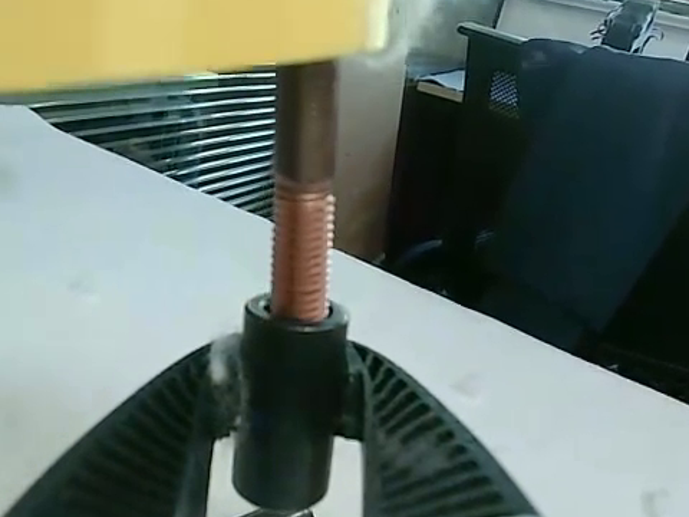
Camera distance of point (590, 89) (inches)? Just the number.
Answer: 19.8
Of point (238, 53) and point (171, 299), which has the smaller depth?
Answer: point (238, 53)
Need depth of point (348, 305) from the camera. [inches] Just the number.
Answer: 18.3
